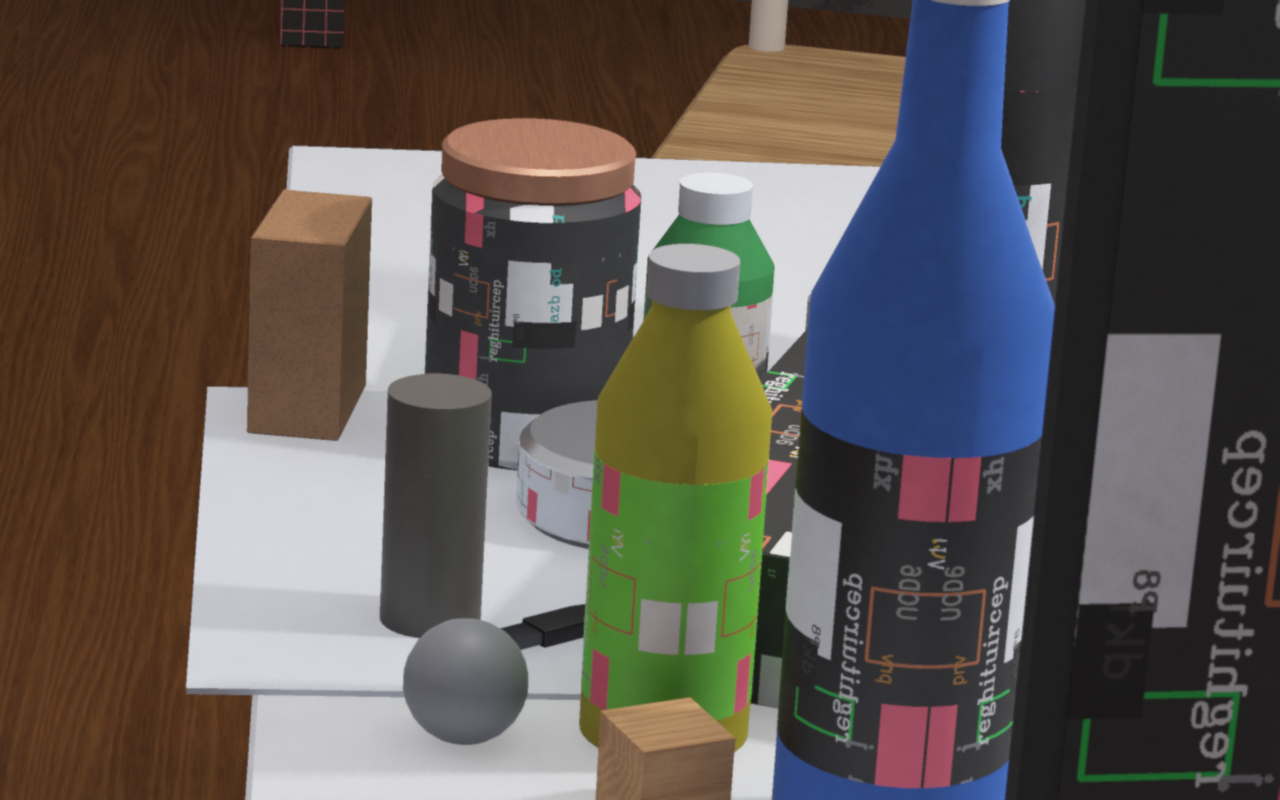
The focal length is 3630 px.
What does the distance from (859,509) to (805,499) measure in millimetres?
25

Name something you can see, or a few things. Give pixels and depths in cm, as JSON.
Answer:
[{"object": "jar", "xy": [532, 266], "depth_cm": 143.7}, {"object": "plug", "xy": [549, 627], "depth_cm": 130.8}]

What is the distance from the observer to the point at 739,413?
1.189 meters

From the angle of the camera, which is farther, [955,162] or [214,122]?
[214,122]

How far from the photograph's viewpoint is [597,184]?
4.717 ft

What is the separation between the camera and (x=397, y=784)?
3.944 feet

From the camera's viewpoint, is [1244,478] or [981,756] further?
[981,756]

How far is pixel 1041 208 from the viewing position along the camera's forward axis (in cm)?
151.8

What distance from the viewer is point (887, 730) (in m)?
1.124

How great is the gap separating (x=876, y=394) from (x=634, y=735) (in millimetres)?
154

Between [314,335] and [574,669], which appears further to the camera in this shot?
[314,335]

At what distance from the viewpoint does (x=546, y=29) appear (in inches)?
186.34

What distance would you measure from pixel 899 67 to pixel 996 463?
5.690ft

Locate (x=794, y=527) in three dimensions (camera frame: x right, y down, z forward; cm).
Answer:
(4.8, 4.0, 113.6)

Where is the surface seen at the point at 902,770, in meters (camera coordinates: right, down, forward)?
(0.082, 0.115, 1.128)

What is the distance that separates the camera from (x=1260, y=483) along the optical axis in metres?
0.747

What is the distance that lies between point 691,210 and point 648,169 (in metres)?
0.429

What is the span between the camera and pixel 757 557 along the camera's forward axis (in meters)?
1.216
